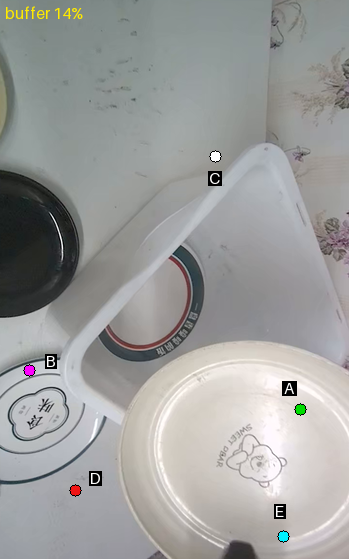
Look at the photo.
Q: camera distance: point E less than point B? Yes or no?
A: yes
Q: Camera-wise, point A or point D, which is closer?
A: point A
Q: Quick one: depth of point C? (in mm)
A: 506
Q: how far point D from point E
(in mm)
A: 350
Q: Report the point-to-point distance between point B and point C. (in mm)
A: 385
